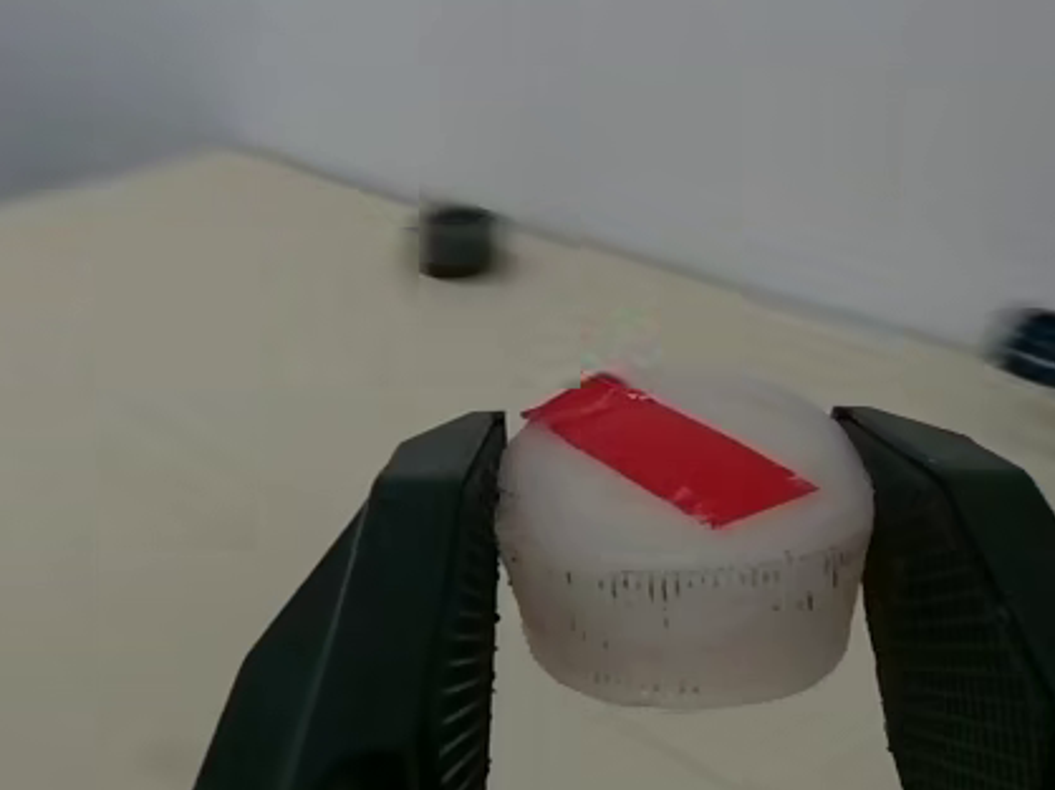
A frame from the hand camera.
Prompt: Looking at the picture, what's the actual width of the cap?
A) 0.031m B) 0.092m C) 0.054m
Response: A

